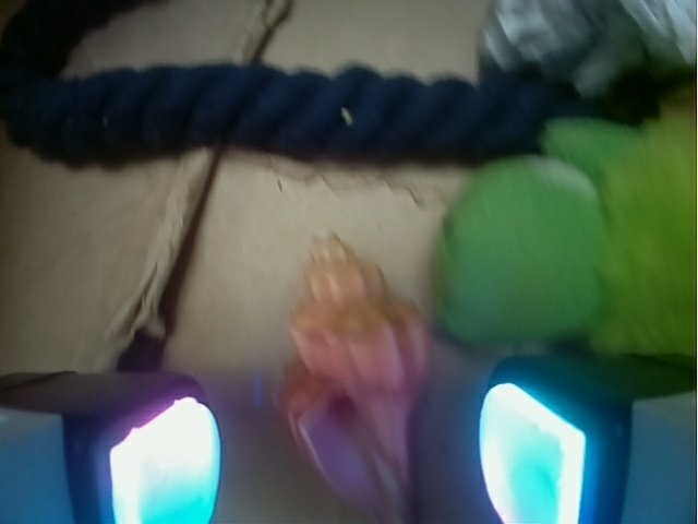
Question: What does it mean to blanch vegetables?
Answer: Boil briefly, then cool in ice water.

Question: Work out how far point (225, 204) is from the point @ (545, 240). Use a full sentence.
Answer: The distance of point (225, 204) from the point @ (545, 240) is about 0.071 m.

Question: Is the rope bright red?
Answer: No, it's dark blue.

Question: camera to point (57, 331) distance pls
Use a full sentence.
Answer: The photo places point (57, 331) at a depth of 0.089 m.

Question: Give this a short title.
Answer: Gripper reaching over a seashell

Question: Point (359, 207) and the point @ (545, 240): which is further from the camera? Use a full sentence.
Answer: Measured from the camera, the farther of point (359, 207) and the point @ (545, 240) is point (359, 207).

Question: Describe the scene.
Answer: A blurry close-up shows a spiral seashell on a tan, cardboard-like surface, between two gripper fingers with glowing cyan tips. A dark blue twisted rope runs across the top, with something shiny and silvery in the upper right corner. Rounded green and yellow-green items sit on the right.

